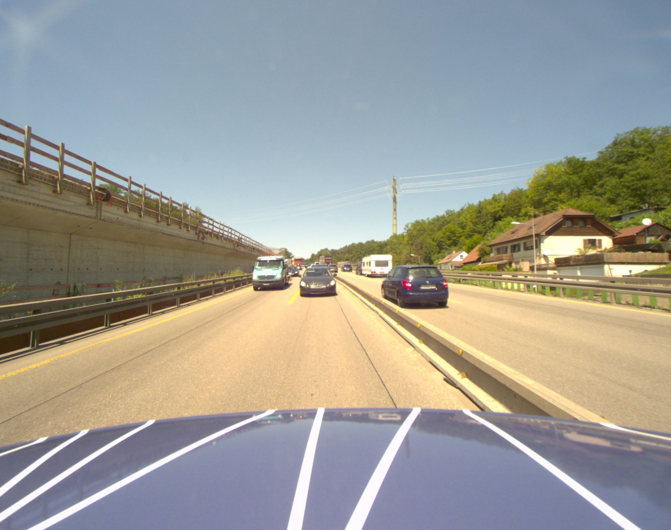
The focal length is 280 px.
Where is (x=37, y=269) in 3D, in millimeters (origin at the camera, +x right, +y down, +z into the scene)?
(-10506, 180, 9385)

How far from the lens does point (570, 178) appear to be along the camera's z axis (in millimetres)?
80166

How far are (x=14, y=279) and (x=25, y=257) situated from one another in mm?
817

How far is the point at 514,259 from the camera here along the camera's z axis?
4550cm

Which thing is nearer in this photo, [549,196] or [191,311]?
[191,311]

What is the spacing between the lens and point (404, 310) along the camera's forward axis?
10.2 m

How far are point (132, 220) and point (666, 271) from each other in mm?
42229

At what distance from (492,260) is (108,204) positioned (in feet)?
170

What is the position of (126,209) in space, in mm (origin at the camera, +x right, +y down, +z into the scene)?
(-9538, -2490, 12354)

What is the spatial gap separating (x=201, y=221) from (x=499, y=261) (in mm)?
45085

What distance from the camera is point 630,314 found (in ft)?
28.5

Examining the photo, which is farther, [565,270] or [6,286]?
[565,270]

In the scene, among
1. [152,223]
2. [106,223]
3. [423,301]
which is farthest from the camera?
[152,223]

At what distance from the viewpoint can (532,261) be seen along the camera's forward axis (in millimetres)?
41545

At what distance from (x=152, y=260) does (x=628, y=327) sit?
20.3m

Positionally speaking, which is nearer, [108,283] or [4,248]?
[4,248]

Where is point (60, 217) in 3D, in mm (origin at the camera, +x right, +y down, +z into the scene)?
(-9504, -1618, 9259)

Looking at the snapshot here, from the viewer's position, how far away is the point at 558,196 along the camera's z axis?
83487mm

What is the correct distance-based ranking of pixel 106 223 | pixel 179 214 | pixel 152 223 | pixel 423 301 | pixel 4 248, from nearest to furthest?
pixel 423 301, pixel 4 248, pixel 106 223, pixel 152 223, pixel 179 214

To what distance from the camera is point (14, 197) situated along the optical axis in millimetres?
7712

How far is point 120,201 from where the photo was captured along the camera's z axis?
39.1 ft

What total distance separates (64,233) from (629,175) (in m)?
88.1

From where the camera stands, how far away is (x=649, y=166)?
2308 inches
